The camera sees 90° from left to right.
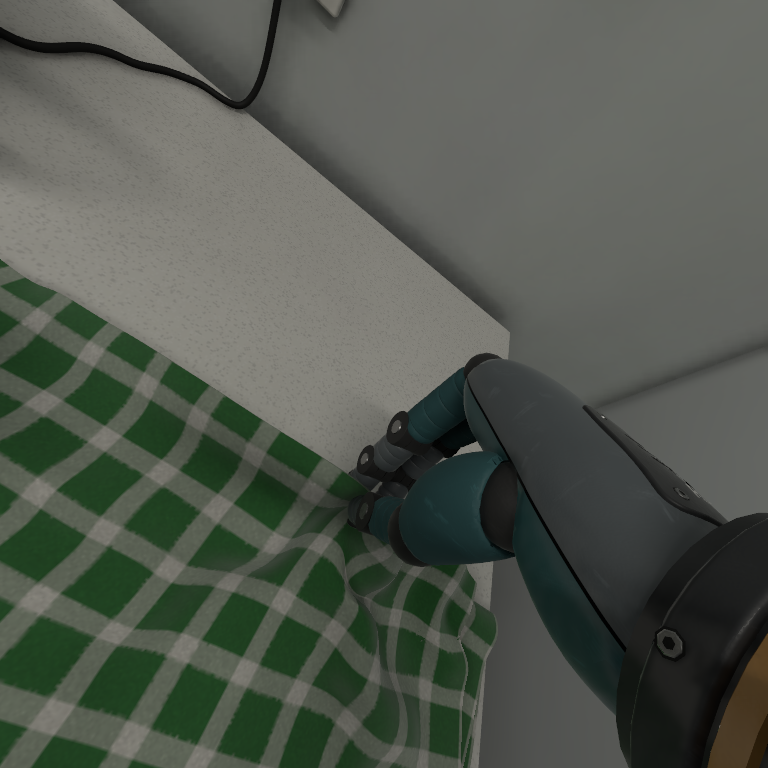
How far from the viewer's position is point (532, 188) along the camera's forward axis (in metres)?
0.388

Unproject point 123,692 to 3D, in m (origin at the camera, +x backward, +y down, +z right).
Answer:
(-0.164, 0.133, -0.112)

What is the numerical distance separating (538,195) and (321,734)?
1.520 feet

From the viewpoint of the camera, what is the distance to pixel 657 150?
0.339m

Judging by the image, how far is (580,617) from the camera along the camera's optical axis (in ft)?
0.219

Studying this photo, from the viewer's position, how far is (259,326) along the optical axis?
0.930 feet

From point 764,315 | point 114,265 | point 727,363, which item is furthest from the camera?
point 727,363

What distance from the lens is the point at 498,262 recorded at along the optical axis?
45.8 cm

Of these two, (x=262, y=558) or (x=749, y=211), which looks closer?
(x=262, y=558)

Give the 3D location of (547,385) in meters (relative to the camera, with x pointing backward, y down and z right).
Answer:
(-0.113, 0.000, 0.048)

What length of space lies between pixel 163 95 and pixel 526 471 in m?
0.416

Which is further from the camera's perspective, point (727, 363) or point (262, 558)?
point (727, 363)

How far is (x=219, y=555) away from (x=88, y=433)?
8.9cm

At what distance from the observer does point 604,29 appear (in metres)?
0.292

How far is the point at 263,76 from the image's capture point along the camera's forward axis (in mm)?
349

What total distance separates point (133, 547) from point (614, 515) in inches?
7.61

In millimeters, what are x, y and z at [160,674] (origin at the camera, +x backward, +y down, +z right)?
(-173, 132, -101)

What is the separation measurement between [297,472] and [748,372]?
1.803 ft

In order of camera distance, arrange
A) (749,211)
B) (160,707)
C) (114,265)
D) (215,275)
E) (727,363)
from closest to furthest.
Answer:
(160,707)
(114,265)
(215,275)
(749,211)
(727,363)

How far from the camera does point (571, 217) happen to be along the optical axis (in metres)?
0.399

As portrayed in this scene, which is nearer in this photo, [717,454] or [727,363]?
[717,454]

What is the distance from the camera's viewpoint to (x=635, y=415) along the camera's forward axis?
54.1 centimetres

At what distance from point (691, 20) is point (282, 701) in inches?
20.20
